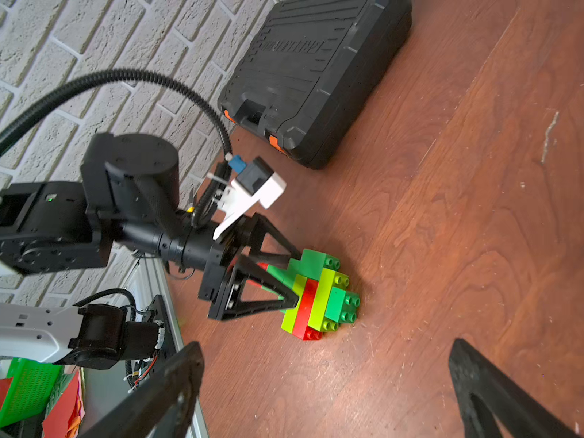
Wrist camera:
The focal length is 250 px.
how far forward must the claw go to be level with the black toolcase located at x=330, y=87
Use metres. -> 0.311 m
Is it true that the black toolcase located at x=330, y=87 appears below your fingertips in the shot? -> no
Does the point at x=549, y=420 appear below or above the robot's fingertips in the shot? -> below
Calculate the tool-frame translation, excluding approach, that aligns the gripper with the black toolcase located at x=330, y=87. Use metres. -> 0.001 m to the right, then 0.083 m up
